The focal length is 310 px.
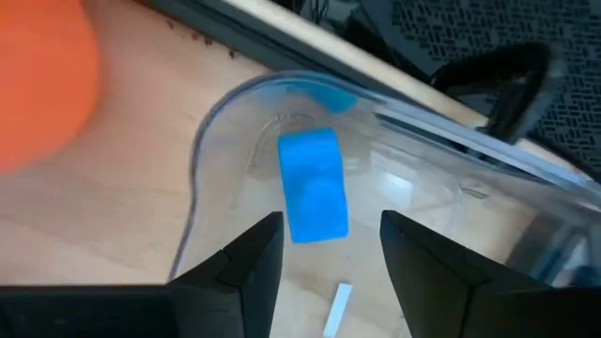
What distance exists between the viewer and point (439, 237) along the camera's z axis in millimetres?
80

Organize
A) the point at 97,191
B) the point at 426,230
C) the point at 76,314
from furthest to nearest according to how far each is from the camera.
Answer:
the point at 97,191
the point at 426,230
the point at 76,314

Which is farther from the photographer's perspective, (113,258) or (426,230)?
(113,258)

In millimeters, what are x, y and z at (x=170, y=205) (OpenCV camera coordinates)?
(-84, 22, 193)

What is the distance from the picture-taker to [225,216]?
19.7 cm

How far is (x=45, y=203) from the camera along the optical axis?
0.613ft

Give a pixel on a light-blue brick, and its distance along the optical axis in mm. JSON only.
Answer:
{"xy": [315, 192], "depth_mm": 139}

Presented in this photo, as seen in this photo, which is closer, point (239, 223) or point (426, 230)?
point (426, 230)

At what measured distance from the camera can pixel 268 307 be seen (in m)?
0.080

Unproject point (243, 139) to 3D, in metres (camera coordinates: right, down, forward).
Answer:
(-0.036, -0.020, 0.186)

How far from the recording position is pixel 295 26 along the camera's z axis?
0.502 ft

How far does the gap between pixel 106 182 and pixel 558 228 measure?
0.292 metres

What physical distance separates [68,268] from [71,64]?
132mm

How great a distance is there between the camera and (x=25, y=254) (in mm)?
194

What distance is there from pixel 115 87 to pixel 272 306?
0.160 m

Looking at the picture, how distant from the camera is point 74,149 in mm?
181

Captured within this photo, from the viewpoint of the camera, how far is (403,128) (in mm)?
179

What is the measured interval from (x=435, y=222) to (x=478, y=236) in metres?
0.035
